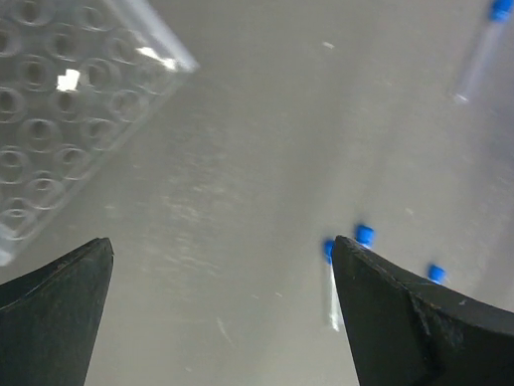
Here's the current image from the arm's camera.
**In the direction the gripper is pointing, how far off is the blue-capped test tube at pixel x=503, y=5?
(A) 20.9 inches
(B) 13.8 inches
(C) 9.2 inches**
(C) 9.2 inches

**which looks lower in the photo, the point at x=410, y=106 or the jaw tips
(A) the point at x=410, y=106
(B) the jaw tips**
(B) the jaw tips

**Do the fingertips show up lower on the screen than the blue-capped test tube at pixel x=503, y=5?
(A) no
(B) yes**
(B) yes

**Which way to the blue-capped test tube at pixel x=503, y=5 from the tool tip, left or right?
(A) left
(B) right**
(B) right

